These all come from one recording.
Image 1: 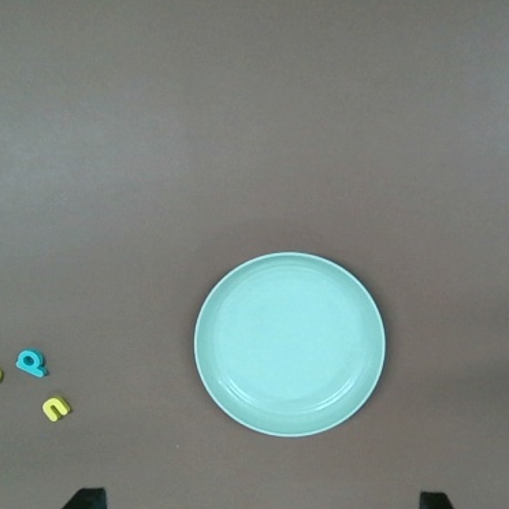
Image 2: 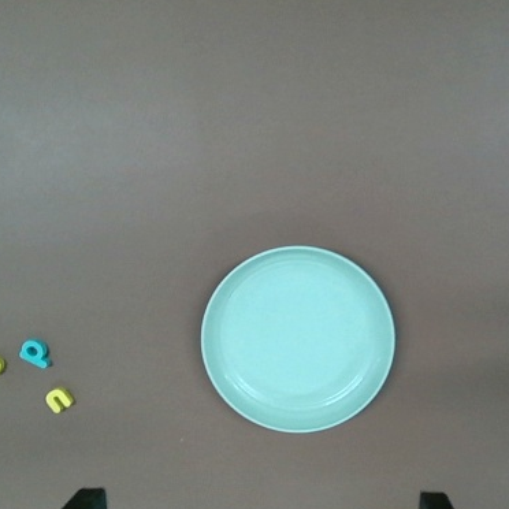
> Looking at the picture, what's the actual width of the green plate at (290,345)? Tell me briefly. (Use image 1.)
19.8cm
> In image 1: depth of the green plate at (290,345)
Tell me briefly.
57.0cm or so.
